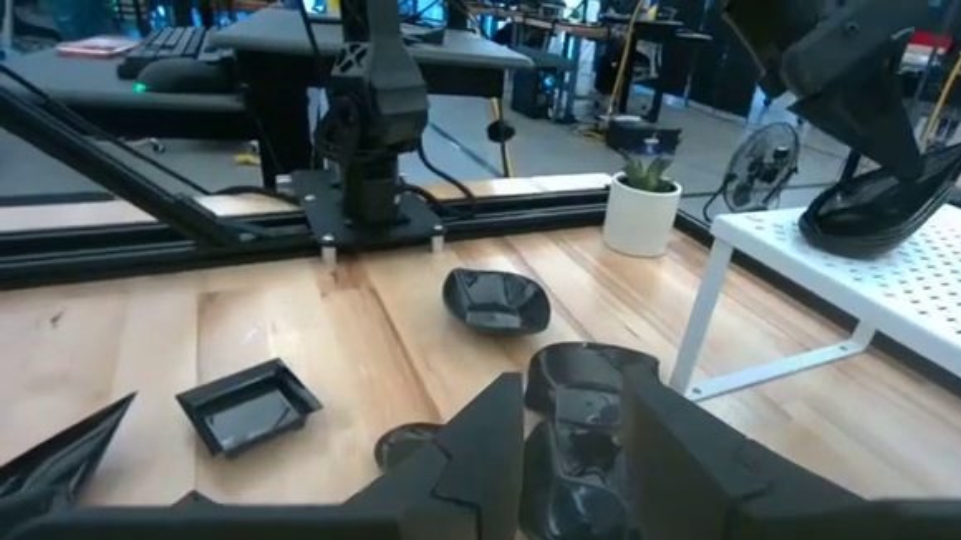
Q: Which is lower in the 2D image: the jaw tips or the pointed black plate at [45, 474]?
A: The pointed black plate at [45, 474] is lower in the 2D image.
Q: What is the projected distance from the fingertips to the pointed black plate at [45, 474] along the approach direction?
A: Close to 117 millimetres.
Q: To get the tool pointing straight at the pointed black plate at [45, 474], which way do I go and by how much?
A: 244 millimetres left and 114 millimetres down.
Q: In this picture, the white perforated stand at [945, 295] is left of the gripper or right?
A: Right, that's it.
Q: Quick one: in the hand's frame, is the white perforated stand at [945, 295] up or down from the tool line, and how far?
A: Move the gripper 31 millimetres down.
